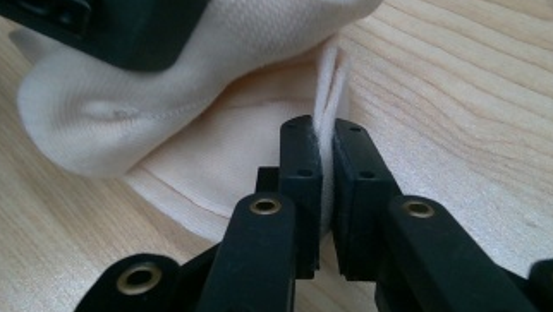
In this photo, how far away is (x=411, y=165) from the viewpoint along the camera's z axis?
0.112 metres

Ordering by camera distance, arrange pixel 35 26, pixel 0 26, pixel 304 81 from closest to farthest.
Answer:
pixel 35 26
pixel 304 81
pixel 0 26

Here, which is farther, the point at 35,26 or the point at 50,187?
the point at 50,187

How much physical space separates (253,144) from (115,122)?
3.6 centimetres

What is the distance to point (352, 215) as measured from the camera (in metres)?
0.067

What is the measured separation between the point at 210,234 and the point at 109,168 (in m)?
0.032

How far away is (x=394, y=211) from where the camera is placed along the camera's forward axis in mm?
61

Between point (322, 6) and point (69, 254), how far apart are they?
0.322 ft

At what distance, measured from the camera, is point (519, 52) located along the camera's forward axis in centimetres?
12.7

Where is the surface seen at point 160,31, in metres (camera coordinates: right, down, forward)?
(-0.023, -0.025, 0.074)

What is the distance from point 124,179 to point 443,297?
10.1 cm

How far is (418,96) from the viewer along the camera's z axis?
12.3cm

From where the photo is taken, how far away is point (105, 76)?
0.082 meters

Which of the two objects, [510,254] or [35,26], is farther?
[510,254]

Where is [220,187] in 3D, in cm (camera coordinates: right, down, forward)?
(-1.5, 0.9, 10.4)

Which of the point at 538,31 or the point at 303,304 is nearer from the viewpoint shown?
the point at 303,304

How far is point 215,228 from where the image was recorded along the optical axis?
10.1cm

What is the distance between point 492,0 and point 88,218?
16.3 cm

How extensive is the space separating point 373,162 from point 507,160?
0.063 meters

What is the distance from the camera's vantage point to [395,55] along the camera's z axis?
13.1cm

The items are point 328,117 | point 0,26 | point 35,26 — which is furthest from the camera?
point 0,26

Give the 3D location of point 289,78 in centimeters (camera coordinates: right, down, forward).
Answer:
(0.4, -2.4, 11.5)

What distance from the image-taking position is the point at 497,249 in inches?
3.90
